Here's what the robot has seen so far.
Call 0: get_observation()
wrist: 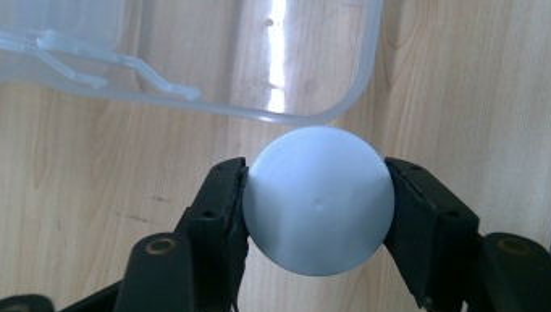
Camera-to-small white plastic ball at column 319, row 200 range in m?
0.09 m
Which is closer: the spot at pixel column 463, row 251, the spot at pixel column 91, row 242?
The spot at pixel column 463, row 251
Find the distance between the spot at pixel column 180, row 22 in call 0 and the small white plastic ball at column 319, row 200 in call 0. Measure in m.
0.24 m
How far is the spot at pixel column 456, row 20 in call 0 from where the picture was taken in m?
0.25 m
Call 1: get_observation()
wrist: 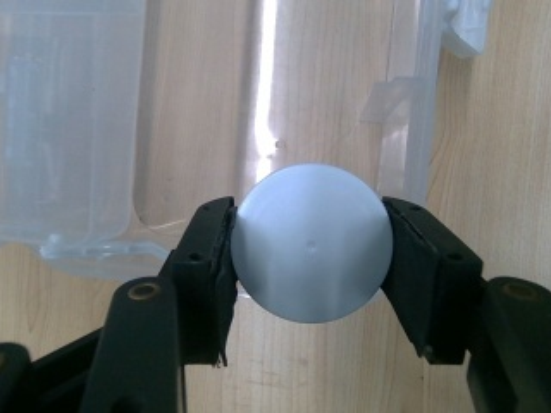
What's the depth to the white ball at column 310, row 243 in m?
0.09 m
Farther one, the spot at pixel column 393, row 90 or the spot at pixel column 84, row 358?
The spot at pixel column 393, row 90
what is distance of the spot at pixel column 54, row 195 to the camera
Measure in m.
0.29 m
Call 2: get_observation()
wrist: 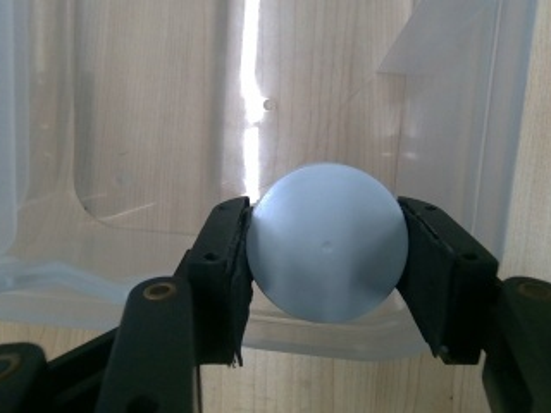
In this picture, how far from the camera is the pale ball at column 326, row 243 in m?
0.09 m
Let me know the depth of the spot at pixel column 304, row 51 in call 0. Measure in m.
0.27 m
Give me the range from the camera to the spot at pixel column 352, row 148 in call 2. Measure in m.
0.19 m
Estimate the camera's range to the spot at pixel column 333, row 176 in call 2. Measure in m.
0.09 m
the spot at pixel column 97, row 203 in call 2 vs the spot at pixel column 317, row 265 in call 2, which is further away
The spot at pixel column 97, row 203 in call 2
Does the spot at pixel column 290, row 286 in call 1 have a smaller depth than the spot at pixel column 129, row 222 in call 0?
Yes
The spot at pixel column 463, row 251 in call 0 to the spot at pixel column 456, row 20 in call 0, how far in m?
0.23 m
